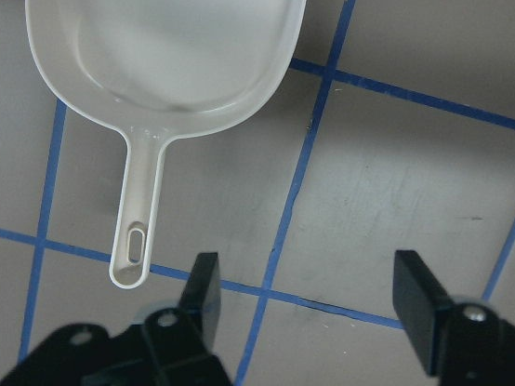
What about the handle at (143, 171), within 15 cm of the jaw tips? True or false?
false
